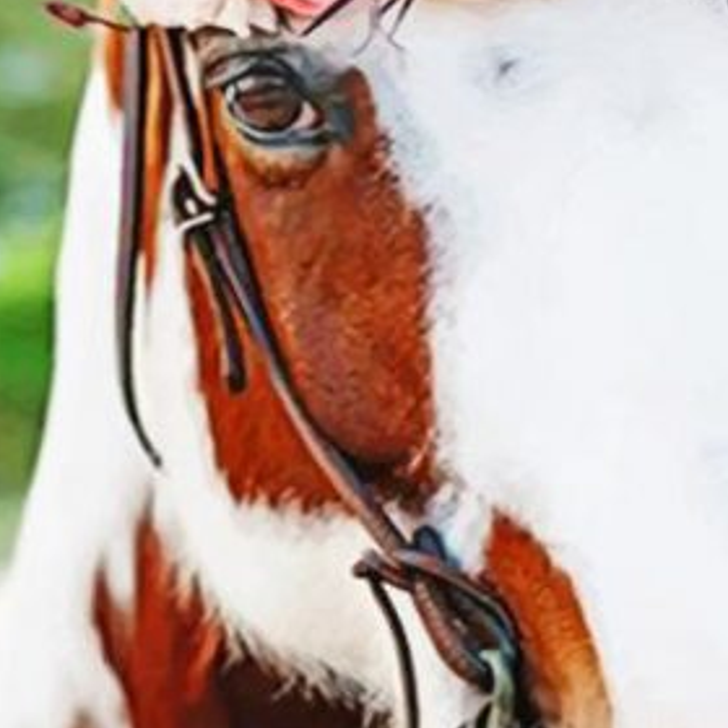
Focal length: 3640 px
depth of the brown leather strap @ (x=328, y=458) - 1.31 m
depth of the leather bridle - 1.29 m
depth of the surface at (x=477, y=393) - 1.24 m
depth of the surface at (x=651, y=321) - 1.20 m
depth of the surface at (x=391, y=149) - 1.28 m
